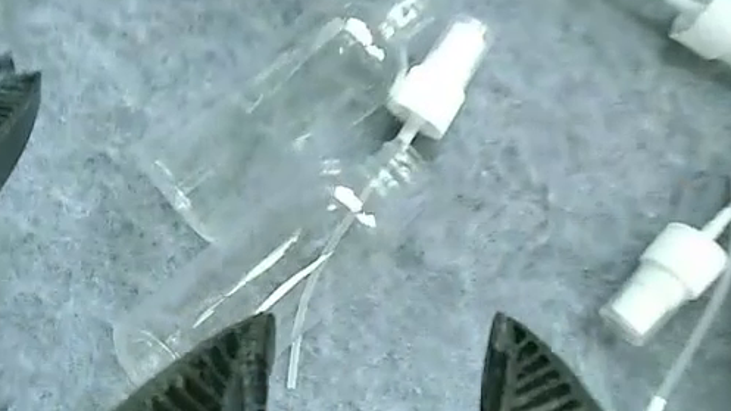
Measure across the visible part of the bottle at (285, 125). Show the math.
Actual size ≈ 12.0 cm
Edges: (170, 205), (429, 27)
Size in the image = √((429 − 170)² + (205 − 27)²) = 314 px
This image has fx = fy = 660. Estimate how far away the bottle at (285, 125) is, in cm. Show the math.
Distance from the camera = focal length × actual size / size in the image = 660 × 12.0 / 314 = 25.2 cm
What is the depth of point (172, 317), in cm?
23.7
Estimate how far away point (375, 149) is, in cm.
24.9
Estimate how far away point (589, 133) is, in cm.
25.2
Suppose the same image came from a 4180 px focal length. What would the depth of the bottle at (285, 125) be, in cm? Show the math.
Distance from the camera = focal length × actual size / size in the image = 4180 × 12.0 / 314 = 159.7 cm
